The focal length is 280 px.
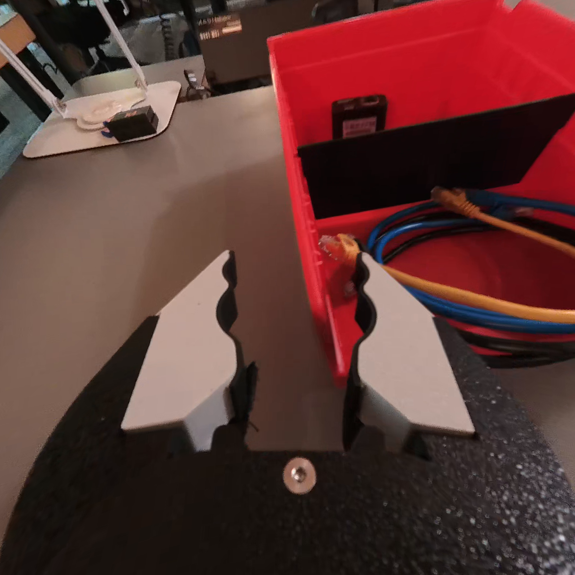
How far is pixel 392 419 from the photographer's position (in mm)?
65

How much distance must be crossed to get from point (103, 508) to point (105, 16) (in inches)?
21.26

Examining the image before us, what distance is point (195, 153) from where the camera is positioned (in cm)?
36.1

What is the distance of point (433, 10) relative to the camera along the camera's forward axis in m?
0.230

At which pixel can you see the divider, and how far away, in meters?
(432, 157), 0.206 meters

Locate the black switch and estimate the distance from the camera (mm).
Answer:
[359,121], 270 mm

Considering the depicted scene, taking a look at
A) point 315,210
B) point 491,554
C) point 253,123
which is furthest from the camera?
point 253,123

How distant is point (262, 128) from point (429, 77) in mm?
199

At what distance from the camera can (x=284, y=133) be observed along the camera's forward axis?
166mm

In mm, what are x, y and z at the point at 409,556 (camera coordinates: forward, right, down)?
(41, 18, 39)

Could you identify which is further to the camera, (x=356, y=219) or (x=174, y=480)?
(x=356, y=219)

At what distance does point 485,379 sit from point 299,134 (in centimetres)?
30.2

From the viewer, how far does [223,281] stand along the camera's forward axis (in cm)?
10.7

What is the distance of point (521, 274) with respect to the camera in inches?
8.00

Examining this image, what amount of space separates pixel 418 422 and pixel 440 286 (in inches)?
4.22

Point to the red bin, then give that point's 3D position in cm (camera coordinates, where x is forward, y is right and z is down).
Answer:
[396,53], at (25.2, 10.2, -21.9)

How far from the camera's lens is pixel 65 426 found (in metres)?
0.063

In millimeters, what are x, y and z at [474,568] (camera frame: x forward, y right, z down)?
(40, 27, 40)

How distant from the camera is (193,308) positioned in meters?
0.095

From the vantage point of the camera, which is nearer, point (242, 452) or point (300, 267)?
point (242, 452)
